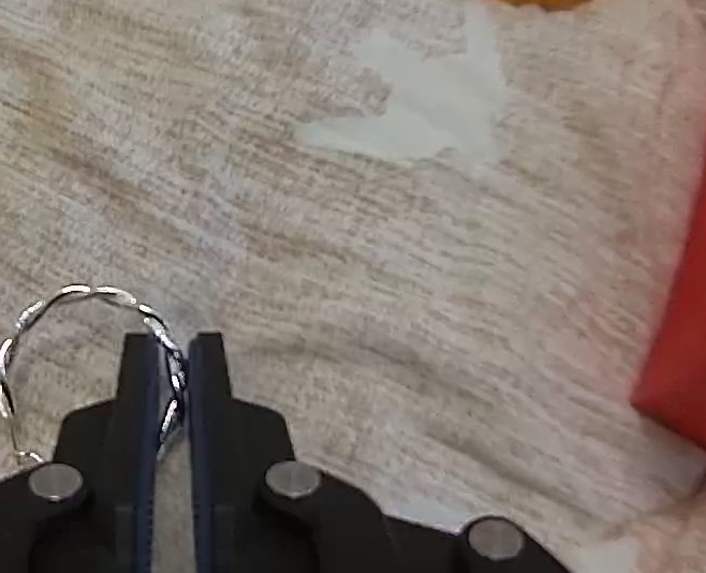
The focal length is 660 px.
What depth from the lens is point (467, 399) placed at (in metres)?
0.13

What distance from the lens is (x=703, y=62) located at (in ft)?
0.57

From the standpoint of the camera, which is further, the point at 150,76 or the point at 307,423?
the point at 150,76

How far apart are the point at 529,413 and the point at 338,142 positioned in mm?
73

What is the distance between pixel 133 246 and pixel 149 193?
0.042ft

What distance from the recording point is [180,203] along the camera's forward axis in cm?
14.1

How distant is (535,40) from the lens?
6.52 inches

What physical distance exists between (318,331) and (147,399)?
47 mm

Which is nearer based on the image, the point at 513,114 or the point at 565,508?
the point at 565,508

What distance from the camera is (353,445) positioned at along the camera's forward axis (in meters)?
0.13

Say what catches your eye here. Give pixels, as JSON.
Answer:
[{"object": "small twisted silver ring", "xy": [76, 293]}]

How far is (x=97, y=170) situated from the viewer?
141 millimetres

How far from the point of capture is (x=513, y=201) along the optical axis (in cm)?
14.8

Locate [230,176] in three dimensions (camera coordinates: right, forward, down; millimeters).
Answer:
(-27, 143, -24)

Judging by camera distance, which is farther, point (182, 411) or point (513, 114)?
point (513, 114)

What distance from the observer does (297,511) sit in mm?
74

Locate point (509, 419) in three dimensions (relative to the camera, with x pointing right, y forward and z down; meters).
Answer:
(0.033, 0.132, 0.027)

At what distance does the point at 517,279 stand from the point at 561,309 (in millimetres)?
12
